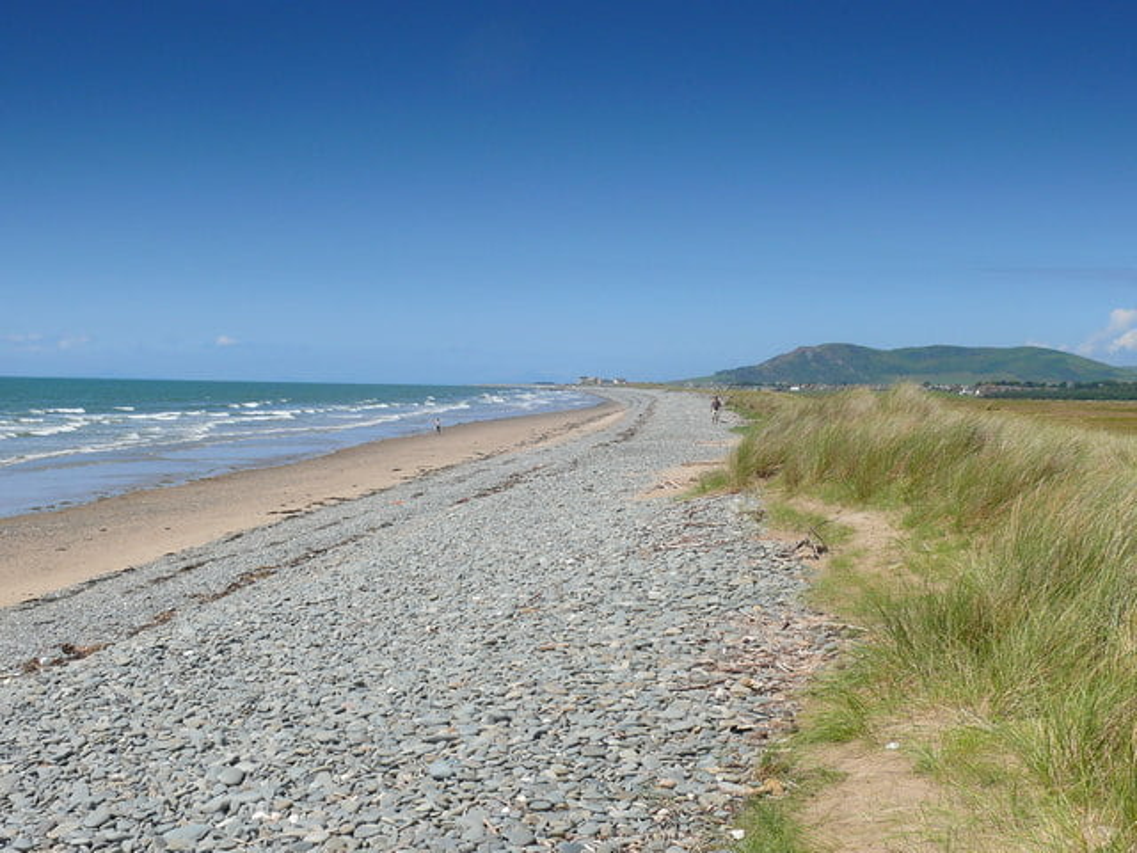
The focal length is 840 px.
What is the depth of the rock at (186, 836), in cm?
498.0
